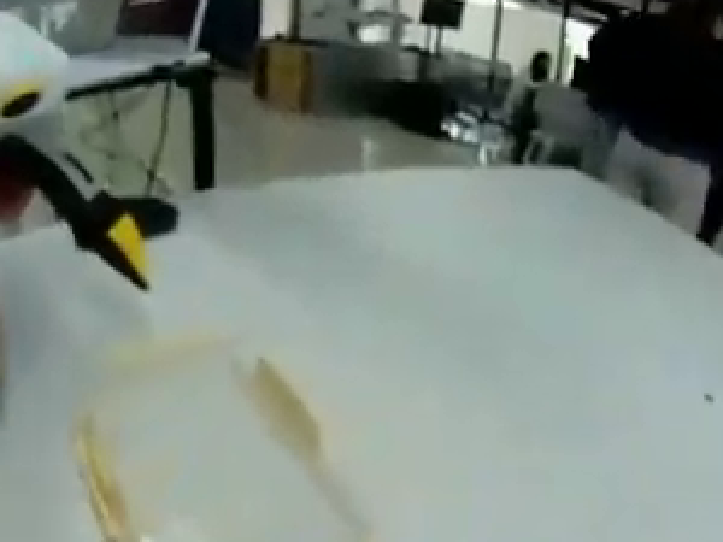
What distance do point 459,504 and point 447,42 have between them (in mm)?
5313

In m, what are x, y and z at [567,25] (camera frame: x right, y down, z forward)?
(2.159, -2.536, 4.411)

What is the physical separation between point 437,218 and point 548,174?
1.621 feet

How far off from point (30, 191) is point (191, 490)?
211 mm

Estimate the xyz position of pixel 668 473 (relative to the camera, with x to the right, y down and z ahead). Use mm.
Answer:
(219, 116, 285)

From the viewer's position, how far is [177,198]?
546mm

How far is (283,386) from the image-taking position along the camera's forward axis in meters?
0.255

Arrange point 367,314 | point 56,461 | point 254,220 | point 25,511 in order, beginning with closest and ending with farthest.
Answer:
1. point 25,511
2. point 56,461
3. point 367,314
4. point 254,220

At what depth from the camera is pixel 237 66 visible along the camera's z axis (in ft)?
17.102

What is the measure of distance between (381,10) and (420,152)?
1.919 metres

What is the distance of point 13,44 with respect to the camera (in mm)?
188

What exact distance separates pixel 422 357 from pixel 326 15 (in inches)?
213.46

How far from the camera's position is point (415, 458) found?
258 mm

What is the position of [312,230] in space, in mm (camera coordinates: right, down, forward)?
(-47, -41, 506)

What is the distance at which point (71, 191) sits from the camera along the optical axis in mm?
265

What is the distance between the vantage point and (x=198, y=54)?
54.8 cm

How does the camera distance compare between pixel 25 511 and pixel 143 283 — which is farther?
pixel 143 283

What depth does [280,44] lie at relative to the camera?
4.768m

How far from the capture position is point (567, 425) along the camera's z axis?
30.7cm

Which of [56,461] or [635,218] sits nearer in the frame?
[56,461]

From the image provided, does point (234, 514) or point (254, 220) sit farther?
point (254, 220)

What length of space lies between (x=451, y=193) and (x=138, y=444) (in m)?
0.561

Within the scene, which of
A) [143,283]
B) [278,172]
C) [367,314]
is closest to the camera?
[143,283]
